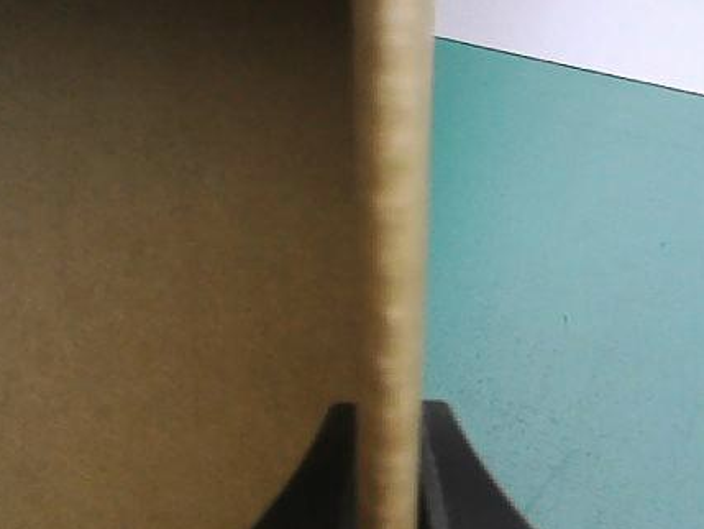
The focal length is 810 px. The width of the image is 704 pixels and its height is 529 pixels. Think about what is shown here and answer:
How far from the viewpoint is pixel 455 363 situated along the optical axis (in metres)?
0.521

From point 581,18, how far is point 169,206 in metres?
0.547

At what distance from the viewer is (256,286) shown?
0.173 m

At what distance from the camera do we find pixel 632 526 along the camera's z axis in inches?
18.03

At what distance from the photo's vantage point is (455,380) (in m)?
0.515

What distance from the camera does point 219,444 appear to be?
18.1 centimetres

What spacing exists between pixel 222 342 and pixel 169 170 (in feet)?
0.126

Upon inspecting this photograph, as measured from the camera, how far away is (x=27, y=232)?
17.8cm

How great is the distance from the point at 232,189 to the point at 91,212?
31 millimetres

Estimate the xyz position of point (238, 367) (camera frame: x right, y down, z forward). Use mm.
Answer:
(-24, 22, 177)

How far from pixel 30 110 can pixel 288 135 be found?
0.180 feet

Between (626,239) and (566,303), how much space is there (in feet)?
0.221

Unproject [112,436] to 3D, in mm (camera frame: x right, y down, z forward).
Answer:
(-53, 38, 184)

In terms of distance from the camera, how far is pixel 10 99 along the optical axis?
17.4 cm

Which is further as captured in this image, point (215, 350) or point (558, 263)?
point (558, 263)

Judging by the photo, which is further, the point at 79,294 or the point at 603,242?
the point at 603,242

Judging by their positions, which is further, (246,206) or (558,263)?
(558,263)

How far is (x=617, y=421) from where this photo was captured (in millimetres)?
491

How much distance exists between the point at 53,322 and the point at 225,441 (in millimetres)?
46

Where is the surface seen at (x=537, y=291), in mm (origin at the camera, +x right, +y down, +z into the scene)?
(125, 18, 543)

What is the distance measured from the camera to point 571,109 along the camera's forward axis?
624 millimetres
